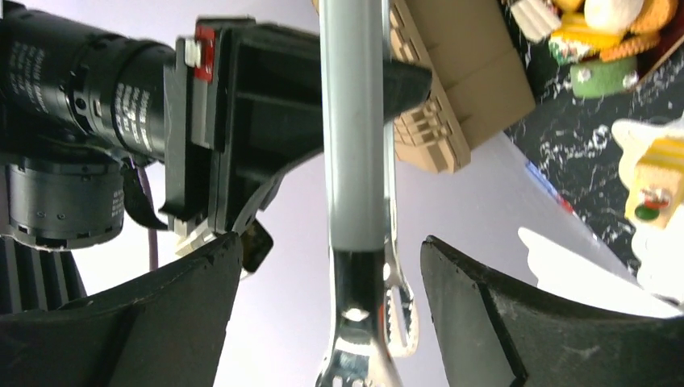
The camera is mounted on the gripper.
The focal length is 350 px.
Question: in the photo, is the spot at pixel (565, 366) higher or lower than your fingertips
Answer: lower

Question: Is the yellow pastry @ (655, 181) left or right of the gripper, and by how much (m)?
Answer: 0.238 right

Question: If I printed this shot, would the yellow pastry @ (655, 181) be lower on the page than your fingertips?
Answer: no

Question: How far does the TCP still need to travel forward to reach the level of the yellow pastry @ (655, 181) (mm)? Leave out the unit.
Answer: 89

